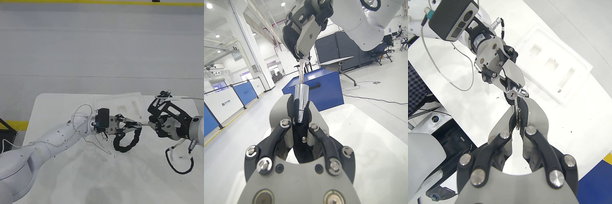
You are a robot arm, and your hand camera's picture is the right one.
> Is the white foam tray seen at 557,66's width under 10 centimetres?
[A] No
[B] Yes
[A]
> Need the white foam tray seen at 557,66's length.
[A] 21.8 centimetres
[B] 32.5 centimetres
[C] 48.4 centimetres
[B]
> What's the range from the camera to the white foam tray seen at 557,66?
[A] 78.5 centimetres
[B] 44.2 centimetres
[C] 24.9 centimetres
[B]
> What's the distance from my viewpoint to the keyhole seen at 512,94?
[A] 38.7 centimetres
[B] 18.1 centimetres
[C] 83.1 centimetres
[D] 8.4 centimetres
[B]
